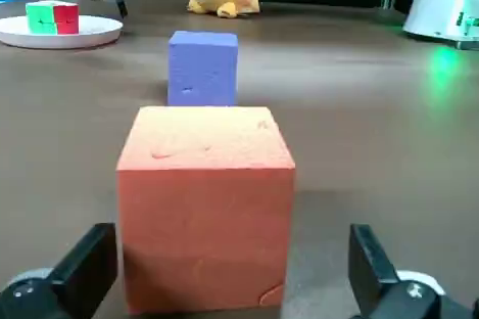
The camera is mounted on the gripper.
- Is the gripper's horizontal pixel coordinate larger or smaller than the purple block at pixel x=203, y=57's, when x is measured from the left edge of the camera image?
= larger
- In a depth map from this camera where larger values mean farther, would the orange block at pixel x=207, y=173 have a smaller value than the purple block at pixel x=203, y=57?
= yes
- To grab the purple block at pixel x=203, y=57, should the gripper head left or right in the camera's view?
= left
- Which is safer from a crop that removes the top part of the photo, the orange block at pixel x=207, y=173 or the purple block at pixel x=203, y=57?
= the orange block
